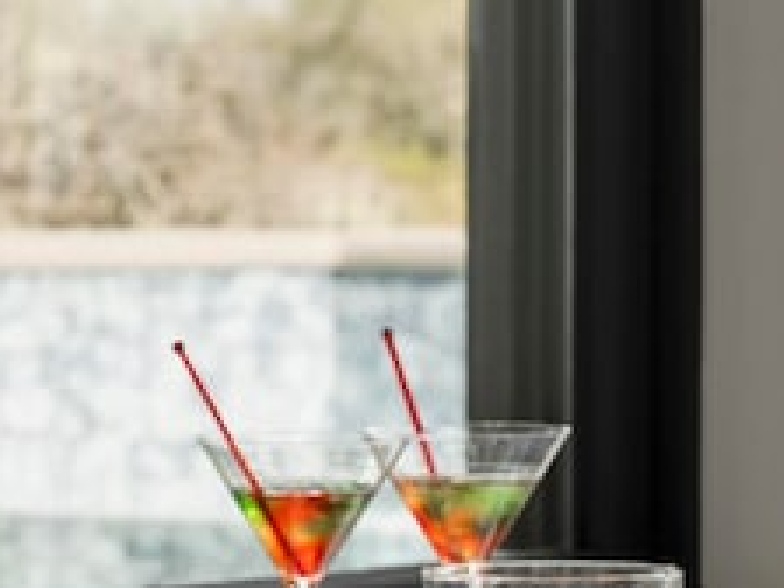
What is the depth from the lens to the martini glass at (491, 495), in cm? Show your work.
Edge pixels: (390, 459), (558, 459)
Physical size parallel to the image plane ≈ 8.7 cm
Size in the image = 558 - 390 = 168 px
Focal length ≈ 4040 px
Depth = focal length * physical size / size in the image = 4040 * 8.7 / 168 = 209.2 cm
